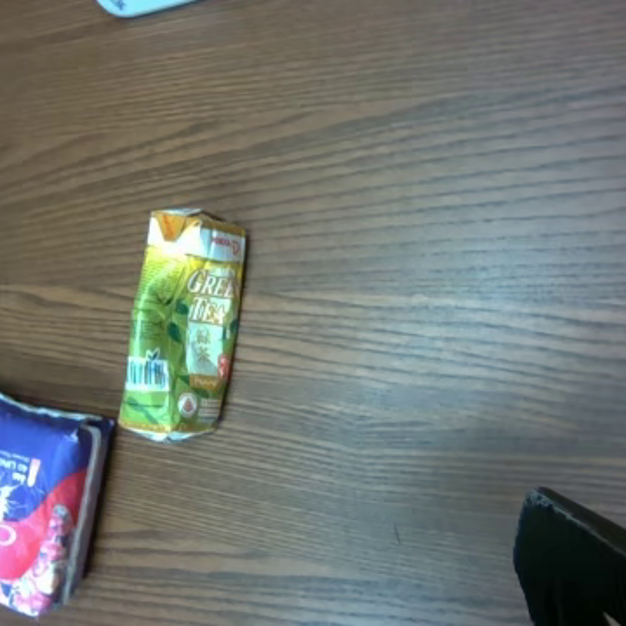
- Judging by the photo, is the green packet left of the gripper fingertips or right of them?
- Left.
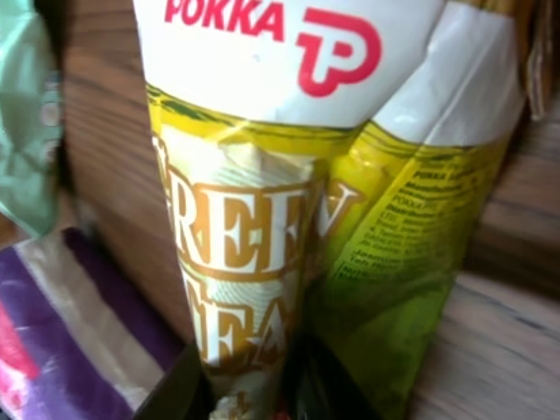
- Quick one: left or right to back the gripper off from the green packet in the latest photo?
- Right.
